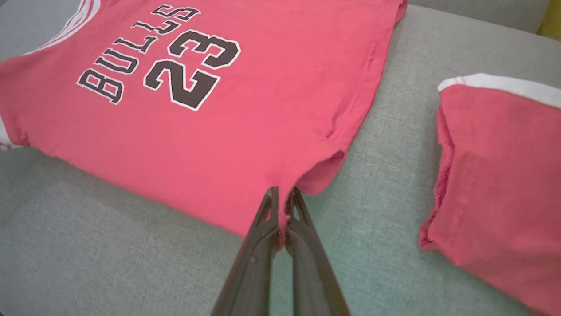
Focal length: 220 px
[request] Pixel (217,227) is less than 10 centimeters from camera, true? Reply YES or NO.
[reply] NO
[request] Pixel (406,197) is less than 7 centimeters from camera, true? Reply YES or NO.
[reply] NO
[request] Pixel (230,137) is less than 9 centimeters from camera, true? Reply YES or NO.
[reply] NO
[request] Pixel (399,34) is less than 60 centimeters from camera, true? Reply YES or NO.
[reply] YES
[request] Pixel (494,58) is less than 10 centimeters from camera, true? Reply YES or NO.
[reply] NO
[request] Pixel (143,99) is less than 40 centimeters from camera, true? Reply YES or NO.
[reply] YES
